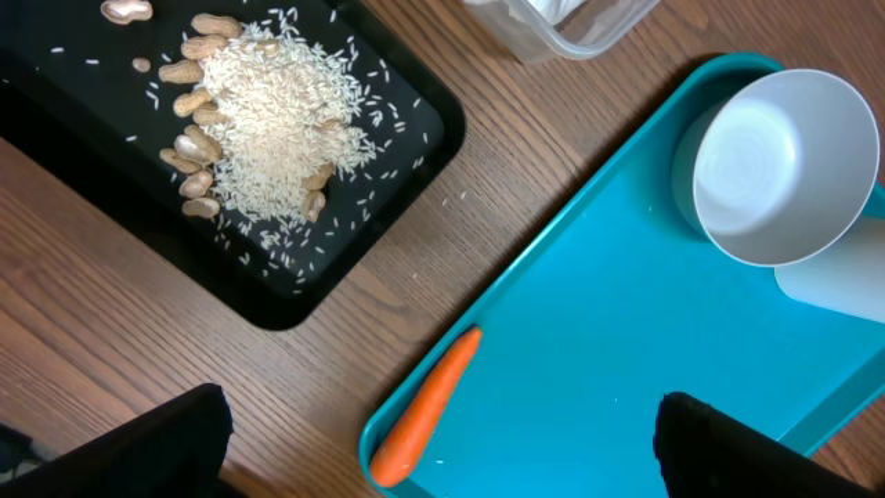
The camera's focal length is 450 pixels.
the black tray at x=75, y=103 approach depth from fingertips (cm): 21.6
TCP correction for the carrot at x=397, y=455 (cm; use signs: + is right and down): [-3.3, +20.1]
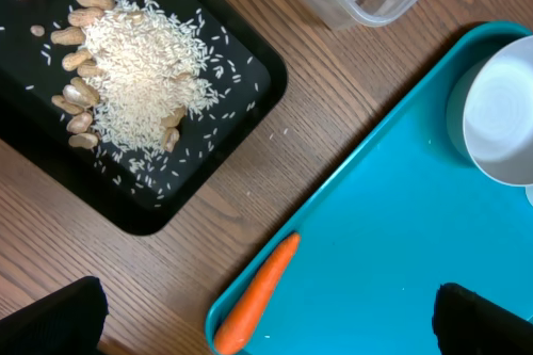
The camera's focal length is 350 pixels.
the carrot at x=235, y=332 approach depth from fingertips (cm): 15.2
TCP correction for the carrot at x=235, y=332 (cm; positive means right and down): [-3.3, +20.1]
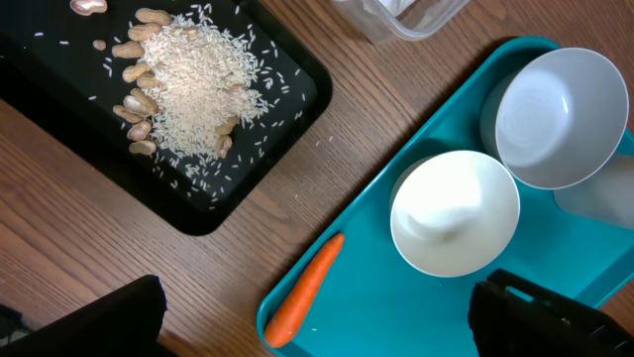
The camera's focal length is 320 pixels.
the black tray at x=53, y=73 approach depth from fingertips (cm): 21.6
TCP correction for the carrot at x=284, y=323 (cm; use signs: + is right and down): [-3.3, +19.9]
